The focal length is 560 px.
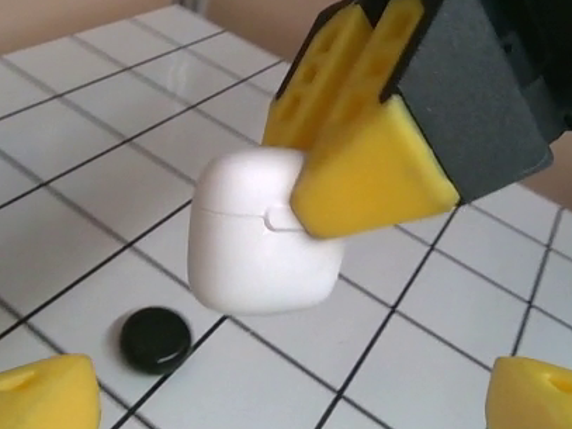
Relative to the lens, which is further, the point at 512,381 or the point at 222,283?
the point at 222,283

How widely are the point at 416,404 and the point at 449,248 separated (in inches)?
7.30

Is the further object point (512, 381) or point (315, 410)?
point (315, 410)

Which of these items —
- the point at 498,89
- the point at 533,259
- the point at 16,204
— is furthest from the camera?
the point at 533,259

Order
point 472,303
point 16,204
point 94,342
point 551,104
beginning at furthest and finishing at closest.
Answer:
point 472,303 → point 16,204 → point 94,342 → point 551,104

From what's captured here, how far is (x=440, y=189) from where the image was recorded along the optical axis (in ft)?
0.444

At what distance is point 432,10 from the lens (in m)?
0.128

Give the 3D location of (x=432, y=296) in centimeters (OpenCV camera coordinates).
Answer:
(12.8, 7.1, 49.0)

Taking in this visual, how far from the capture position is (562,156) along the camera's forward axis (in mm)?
688

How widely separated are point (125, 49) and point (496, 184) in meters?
0.622

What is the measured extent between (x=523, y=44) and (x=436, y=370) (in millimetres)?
330

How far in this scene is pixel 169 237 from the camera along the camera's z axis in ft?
1.535

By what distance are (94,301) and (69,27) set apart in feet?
1.423

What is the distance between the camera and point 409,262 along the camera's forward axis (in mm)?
516

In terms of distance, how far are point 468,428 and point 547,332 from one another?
142 millimetres

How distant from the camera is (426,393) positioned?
0.415 meters

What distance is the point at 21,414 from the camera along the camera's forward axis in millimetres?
72

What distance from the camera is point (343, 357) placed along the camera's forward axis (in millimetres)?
420

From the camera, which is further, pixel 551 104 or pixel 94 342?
pixel 94 342

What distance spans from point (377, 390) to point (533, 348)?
0.158 metres

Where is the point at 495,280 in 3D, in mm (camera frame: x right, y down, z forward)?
(197, 62, 527)

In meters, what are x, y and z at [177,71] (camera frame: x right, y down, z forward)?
(-0.132, -0.175, 0.669)

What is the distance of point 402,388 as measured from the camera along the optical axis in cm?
41.3
